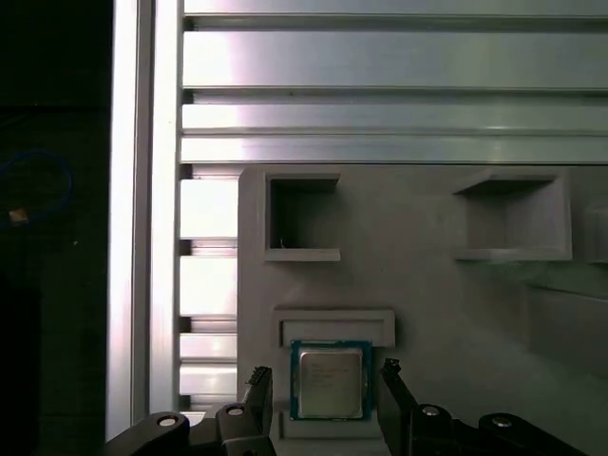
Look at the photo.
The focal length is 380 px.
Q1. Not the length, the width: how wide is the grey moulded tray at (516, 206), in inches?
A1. roughly 1.9 inches

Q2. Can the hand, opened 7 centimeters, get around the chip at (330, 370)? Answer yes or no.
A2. yes

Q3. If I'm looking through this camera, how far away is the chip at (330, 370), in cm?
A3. roughly 17.3 centimeters

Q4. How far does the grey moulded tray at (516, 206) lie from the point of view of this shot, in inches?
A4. roughly 7.0 inches

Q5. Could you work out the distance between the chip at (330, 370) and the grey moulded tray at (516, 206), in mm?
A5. roughly 117 millimeters

